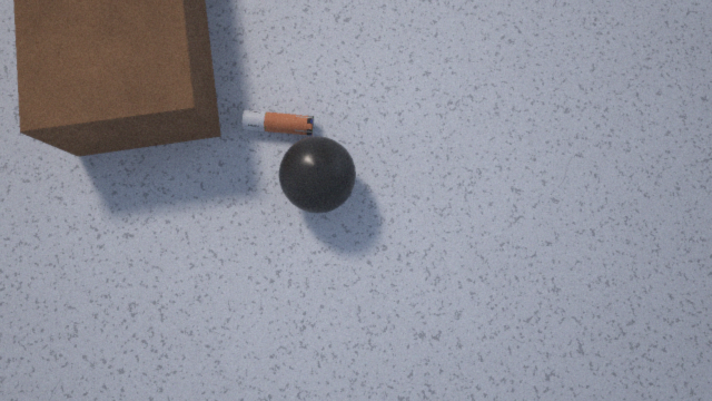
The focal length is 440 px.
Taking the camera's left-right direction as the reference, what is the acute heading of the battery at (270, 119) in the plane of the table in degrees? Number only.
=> 5
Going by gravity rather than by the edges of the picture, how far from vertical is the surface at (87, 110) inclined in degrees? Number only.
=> 90
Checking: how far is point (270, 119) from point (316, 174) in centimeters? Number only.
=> 9.0
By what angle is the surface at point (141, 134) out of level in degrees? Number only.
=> 90
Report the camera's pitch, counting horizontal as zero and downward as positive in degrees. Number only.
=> 81
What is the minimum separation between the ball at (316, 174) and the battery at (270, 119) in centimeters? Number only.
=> 1.6
